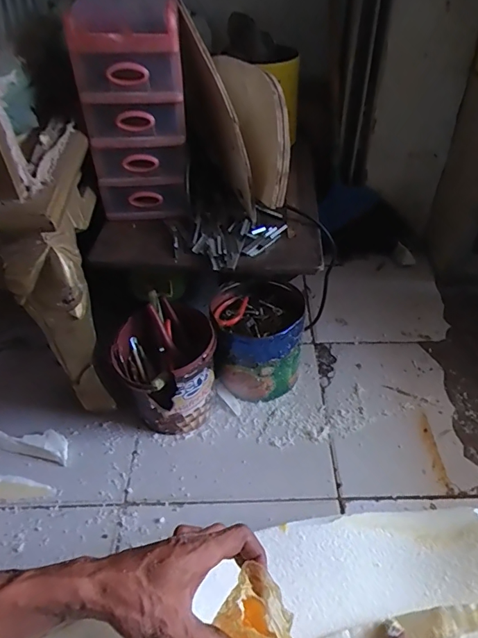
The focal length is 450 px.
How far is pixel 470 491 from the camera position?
623 millimetres

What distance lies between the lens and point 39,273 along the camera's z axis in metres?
0.512

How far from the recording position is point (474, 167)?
830 mm

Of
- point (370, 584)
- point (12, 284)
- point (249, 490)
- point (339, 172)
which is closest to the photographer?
point (370, 584)

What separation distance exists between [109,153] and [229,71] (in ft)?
0.880

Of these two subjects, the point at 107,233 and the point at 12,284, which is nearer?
the point at 12,284

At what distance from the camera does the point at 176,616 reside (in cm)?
33.2

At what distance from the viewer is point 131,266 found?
64.4 cm

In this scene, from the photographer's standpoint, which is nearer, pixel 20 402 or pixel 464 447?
pixel 464 447

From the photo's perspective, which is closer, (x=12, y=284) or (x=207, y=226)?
(x=12, y=284)

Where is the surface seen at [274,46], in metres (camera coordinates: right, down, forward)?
(0.062, -0.469, 0.768)

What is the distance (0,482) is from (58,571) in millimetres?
354

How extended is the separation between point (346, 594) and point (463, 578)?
0.376 ft

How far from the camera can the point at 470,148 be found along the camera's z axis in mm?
834

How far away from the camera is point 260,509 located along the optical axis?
0.616 m

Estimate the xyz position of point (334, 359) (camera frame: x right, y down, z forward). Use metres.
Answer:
(0.173, 0.073, 0.806)

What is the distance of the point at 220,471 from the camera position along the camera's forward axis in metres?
0.655

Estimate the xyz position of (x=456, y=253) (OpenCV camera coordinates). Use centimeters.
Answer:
(46.7, -14.0, 93.9)

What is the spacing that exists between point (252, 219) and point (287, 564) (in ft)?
1.502

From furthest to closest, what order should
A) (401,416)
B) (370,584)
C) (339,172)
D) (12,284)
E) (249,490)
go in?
(339,172) → (401,416) → (249,490) → (12,284) → (370,584)

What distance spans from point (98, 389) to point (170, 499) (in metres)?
0.193

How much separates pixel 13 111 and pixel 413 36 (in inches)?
26.81

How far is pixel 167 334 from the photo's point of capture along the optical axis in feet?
2.237
